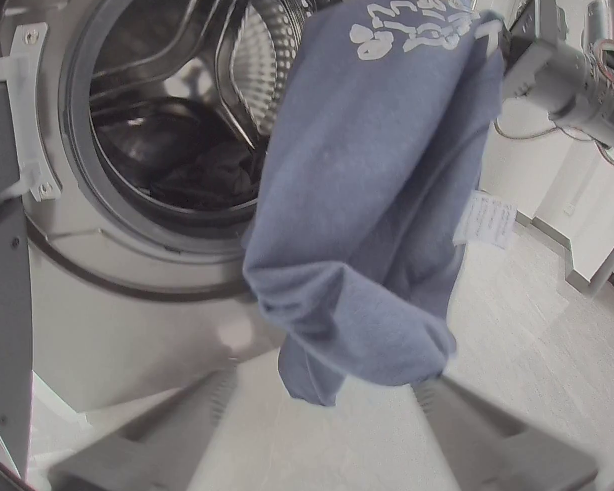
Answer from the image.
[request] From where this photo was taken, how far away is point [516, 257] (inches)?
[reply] roughly 49.8 in
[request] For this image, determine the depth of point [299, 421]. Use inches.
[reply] roughly 16.9 in
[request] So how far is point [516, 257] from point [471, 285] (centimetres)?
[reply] roughly 67.4 cm
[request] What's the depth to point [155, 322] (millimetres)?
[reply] roughly 294 mm
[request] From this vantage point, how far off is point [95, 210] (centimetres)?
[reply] roughly 18.4 cm
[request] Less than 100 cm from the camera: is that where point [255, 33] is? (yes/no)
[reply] yes
